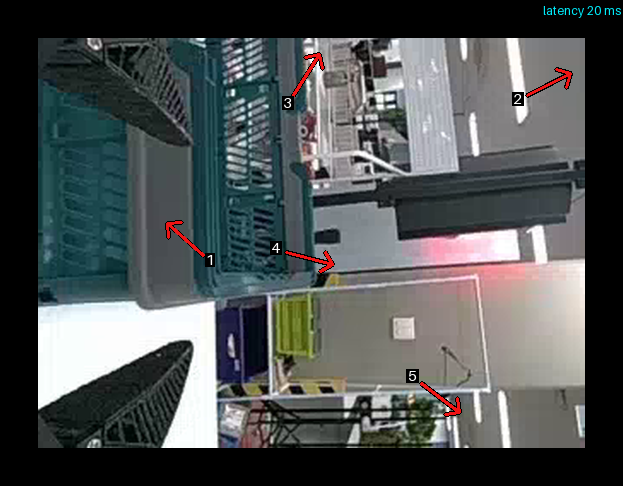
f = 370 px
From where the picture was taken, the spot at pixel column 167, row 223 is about 0.26 m away.
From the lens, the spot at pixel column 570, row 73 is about 2.88 m away.
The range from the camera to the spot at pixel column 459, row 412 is 3.50 m.
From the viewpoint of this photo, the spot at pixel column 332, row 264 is 2.32 m away.
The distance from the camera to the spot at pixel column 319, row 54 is 1.62 m.
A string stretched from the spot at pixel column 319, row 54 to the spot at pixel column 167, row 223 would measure 1.59 m.
